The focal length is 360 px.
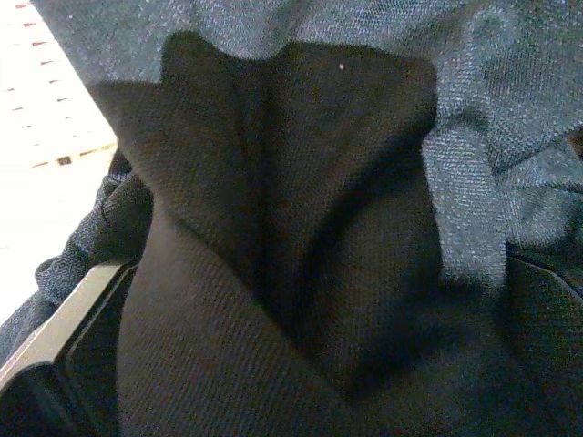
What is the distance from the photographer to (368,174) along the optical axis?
77mm

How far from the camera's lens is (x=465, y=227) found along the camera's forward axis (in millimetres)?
79

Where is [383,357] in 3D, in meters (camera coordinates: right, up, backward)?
(0.019, -0.027, -0.071)

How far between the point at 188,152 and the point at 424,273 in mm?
55

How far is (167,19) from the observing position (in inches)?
2.85

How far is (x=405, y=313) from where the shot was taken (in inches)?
2.91

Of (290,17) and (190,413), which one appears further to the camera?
(290,17)

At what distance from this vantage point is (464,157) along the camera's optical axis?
7.8cm

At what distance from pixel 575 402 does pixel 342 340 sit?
0.05 meters

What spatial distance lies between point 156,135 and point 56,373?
4.7 centimetres

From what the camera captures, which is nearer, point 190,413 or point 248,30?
point 190,413

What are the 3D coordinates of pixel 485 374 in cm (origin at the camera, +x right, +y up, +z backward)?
(3.9, -3.1, -7.0)

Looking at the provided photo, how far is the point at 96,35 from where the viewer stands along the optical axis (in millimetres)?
70

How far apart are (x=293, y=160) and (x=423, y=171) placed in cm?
2.9

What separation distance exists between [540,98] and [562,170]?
21mm

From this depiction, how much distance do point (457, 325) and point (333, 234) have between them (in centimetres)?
3.2

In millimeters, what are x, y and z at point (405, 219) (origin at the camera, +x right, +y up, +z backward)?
(25, 0, -77)

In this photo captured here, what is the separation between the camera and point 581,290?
0.07 m

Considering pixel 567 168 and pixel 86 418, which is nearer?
pixel 86 418

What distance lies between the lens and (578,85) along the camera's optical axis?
0.08m

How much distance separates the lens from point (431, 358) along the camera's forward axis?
7.0 centimetres
